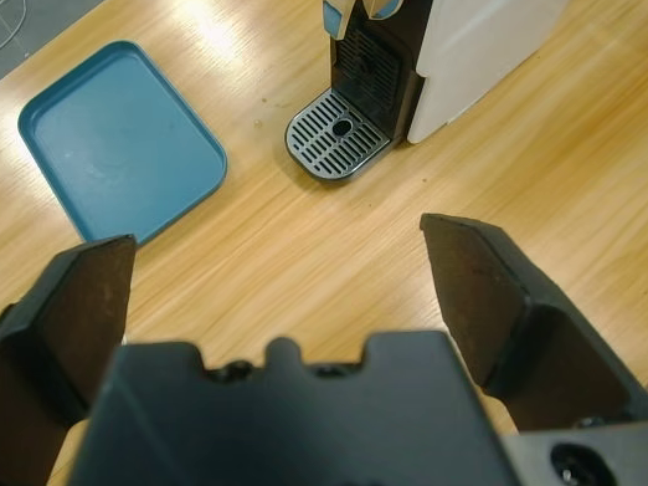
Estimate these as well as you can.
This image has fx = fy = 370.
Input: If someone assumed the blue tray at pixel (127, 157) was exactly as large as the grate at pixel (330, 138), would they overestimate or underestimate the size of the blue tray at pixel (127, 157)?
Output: Underestimate
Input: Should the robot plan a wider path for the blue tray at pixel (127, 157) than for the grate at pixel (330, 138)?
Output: Yes
